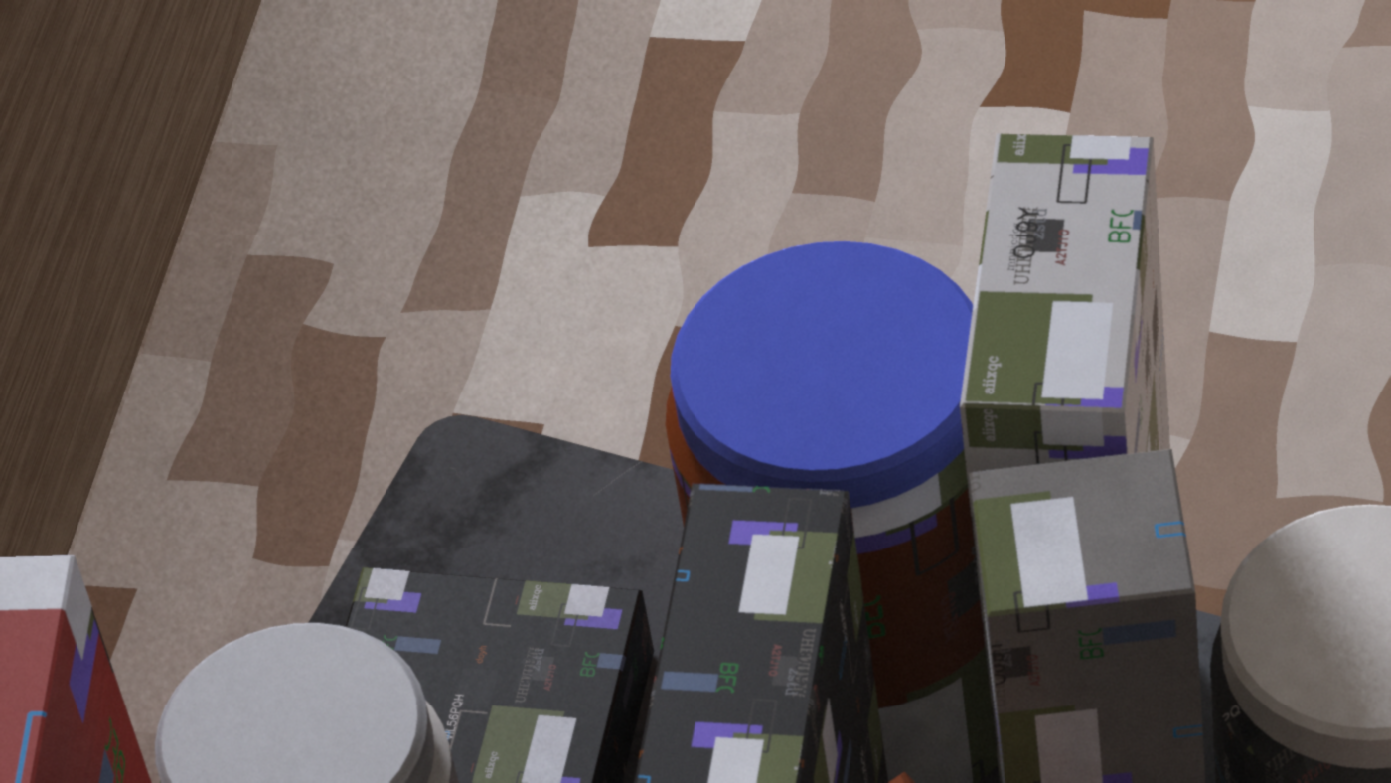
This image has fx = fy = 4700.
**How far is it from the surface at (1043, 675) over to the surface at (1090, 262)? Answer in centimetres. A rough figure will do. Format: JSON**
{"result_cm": 10}

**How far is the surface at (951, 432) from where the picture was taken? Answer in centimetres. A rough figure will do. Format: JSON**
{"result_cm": 112}

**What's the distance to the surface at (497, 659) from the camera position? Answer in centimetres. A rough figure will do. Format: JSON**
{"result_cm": 123}

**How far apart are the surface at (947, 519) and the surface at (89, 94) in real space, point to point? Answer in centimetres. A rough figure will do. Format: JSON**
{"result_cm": 110}

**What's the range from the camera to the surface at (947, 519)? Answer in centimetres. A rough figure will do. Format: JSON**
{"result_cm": 113}

